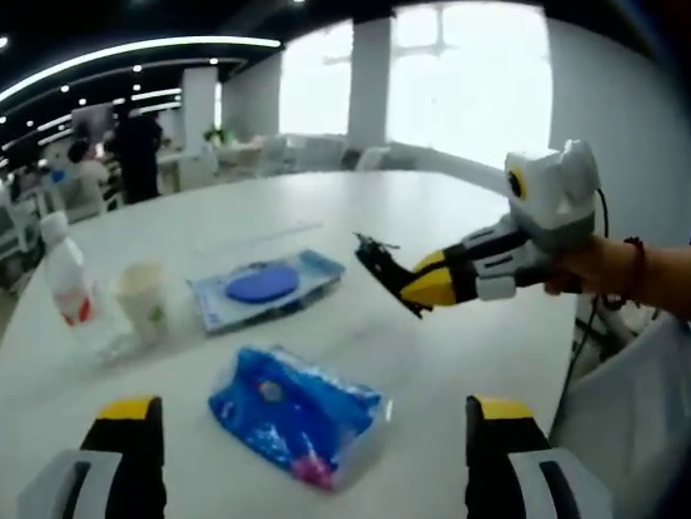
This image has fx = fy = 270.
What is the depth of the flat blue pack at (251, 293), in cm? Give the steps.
Real size ≈ 20.6 cm
Edge pixels: (200, 309), (343, 266)
Size in pixels = √((343 − 200)² + (309 − 266)²) = 149 px
Depth = focal length × real size / size in pixels = 270 × 20.6 / 149 = 37.3 cm
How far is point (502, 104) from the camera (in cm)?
139.6
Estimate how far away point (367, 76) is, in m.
2.324
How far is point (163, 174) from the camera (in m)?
2.668
